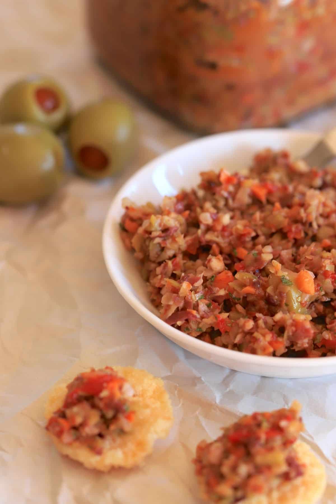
(1) How wide does the hand have to open to take the cracker topped with spread at (109, 417)? In cm, please. Answer in a sentence.
Solution: The span of the cracker topped with spread at (109, 417) from edge to edge is 3.3 centimeters.
(2) Along the viewing direction, how far away is the diced red pepper piece at (88, 386)? In cm, please. Answer in a sentence.
Solution: The distance between the camera and the diced red pepper piece at (88, 386) comes out to 19.6 centimeters.
(3) wondering how long the diced red pepper piece at (88, 386) is
In cm, please. Answer in a sentence.
Solution: Along its longest axis, the diced red pepper piece at (88, 386) measures 1.4 centimeters.
(4) What is the depth value of the cracker topped with spread at (109, 417)? In cm, please. Answer in a sentence.
Solution: Looking through the camera, the cracker topped with spread at (109, 417) is about 19.2 centimeters away.
